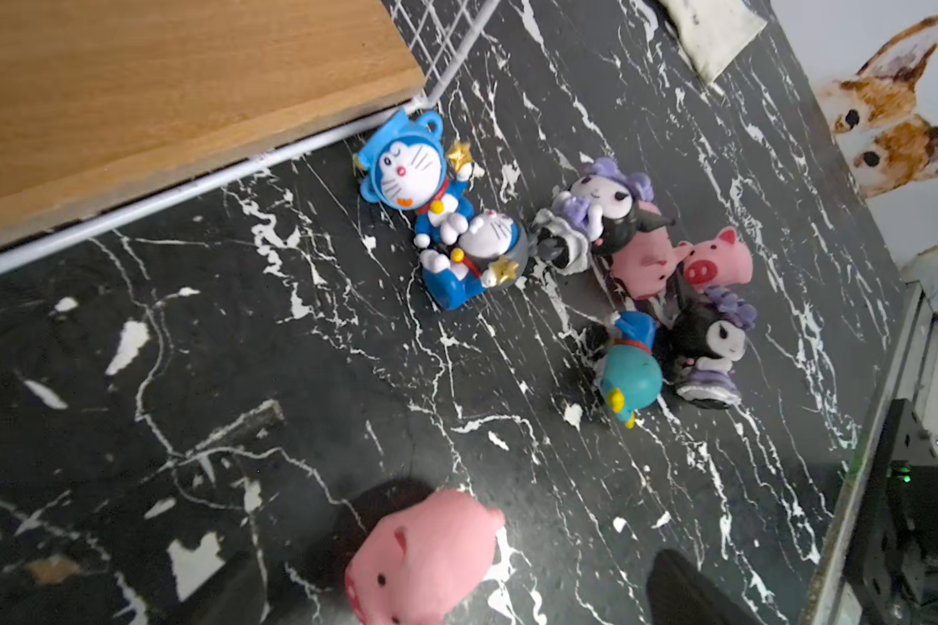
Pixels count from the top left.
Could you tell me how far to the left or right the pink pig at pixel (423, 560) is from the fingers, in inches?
0.4 in to the left.
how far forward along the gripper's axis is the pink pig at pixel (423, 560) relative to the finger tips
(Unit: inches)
0.7 in.
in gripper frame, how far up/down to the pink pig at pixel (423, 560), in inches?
0.8 in down.
